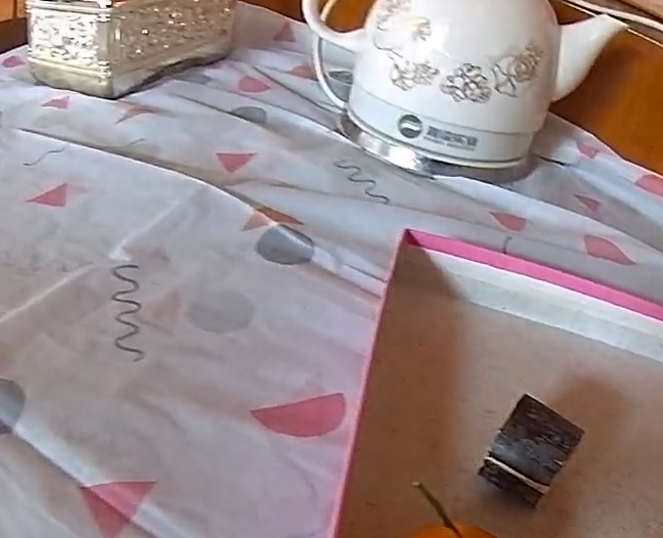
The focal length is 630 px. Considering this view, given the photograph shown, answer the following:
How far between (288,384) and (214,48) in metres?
0.433

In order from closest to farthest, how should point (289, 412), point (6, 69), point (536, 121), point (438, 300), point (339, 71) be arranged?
point (289, 412) → point (438, 300) → point (536, 121) → point (339, 71) → point (6, 69)

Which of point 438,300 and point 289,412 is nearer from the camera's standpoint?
point 289,412

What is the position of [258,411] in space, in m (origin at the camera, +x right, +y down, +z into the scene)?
(-0.028, 0.053, 0.233)

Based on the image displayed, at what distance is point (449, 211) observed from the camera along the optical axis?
15.22 inches

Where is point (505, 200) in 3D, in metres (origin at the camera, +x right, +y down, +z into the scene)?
(0.115, -0.049, 0.412)

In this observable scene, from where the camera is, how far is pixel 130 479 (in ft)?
0.641

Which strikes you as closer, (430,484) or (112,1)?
(430,484)

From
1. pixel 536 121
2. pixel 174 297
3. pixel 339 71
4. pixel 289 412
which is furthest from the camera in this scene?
pixel 339 71

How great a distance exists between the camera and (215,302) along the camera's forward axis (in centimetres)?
28.5

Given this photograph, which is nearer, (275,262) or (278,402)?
(278,402)

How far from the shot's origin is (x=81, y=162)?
0.385m

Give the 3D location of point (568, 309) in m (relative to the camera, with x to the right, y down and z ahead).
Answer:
(0.120, 0.017, 0.307)

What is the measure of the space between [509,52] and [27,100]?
37.2 centimetres

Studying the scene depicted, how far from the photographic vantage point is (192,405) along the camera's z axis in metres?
0.230

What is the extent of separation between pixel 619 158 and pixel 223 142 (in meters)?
0.329

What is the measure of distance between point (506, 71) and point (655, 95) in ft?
0.575

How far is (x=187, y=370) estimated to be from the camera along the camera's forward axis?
0.804 ft

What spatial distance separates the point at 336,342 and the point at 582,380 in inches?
4.65

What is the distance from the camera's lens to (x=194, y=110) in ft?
1.535

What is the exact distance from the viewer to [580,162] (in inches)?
20.05

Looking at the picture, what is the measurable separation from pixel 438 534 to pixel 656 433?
0.158 m

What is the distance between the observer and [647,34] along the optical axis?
467 mm
